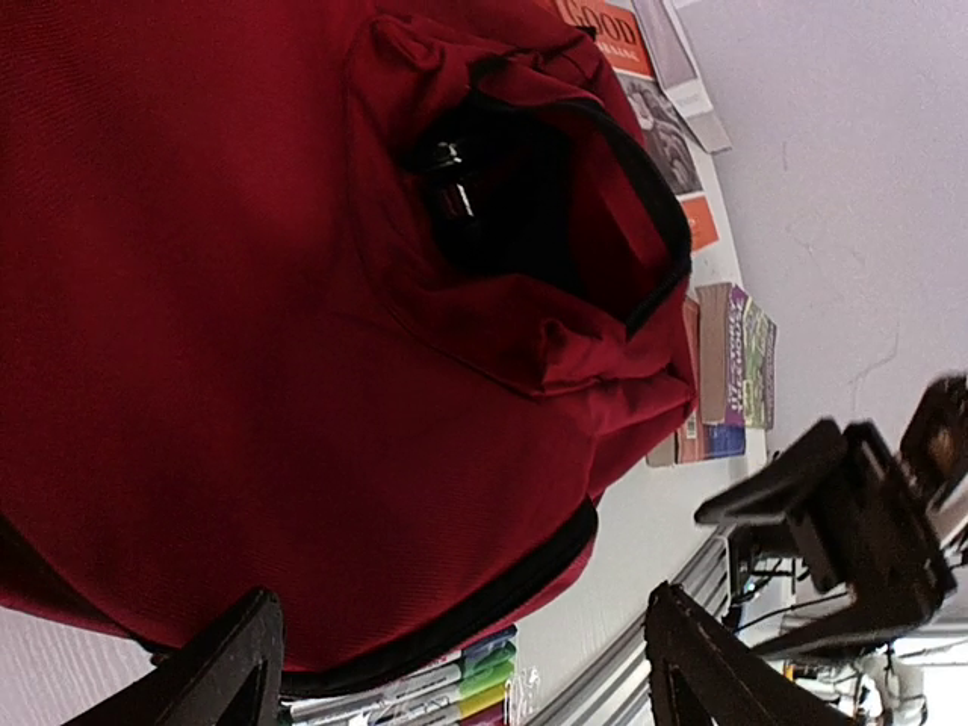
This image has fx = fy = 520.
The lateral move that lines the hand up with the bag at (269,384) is 6 centimetres left.
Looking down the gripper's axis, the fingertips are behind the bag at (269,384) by 6 centimetres.
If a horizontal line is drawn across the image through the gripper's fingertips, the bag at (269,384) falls above it.
